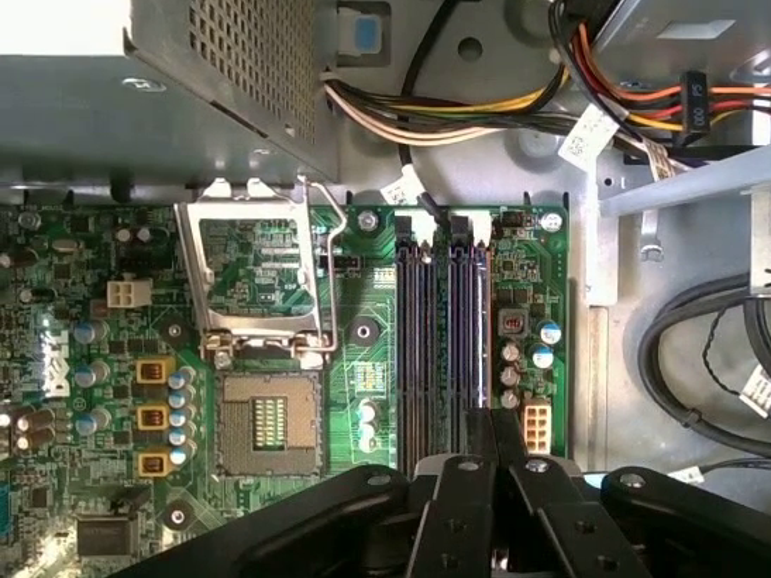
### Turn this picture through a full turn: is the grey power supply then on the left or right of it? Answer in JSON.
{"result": "left"}

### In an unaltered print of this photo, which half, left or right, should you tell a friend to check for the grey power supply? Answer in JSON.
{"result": "left"}

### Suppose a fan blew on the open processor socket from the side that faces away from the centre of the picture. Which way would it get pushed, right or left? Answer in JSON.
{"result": "right"}

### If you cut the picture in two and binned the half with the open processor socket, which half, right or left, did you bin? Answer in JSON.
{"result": "left"}

